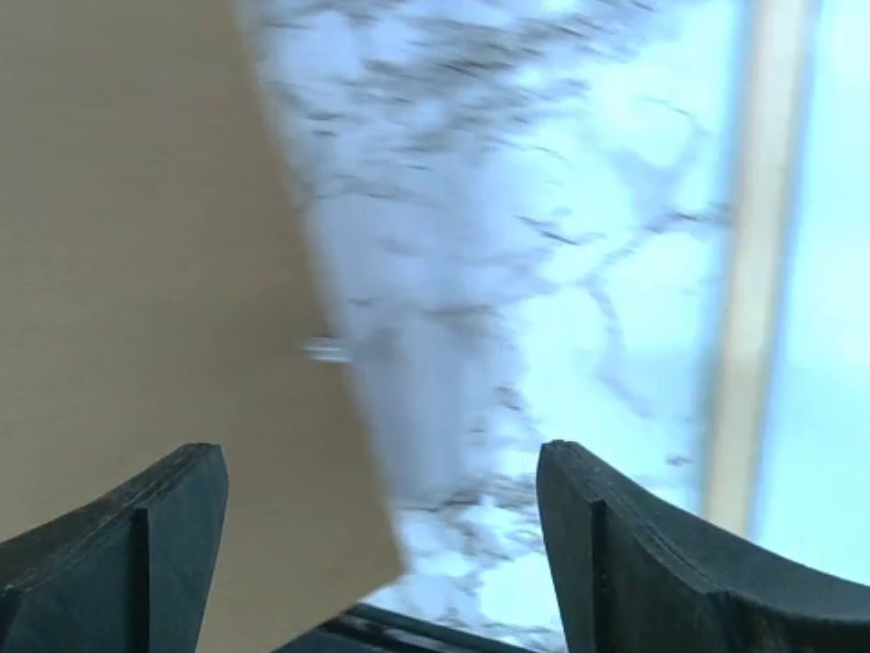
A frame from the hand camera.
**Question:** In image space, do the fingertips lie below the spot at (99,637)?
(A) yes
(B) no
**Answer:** B

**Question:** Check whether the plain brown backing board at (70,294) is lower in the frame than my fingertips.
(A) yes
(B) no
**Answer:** B

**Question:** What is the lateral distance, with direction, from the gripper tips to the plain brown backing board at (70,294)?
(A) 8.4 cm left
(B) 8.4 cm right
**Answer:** A

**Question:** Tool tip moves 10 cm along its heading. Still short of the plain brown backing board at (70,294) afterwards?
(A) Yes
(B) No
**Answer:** B

